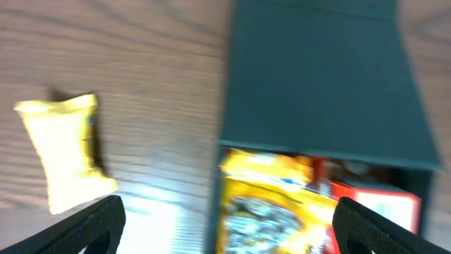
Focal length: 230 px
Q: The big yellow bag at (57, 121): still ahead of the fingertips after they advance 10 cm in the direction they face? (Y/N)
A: Y
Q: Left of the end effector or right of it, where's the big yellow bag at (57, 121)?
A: left
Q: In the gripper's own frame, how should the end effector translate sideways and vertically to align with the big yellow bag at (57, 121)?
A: left 17.3 cm and down 2.4 cm
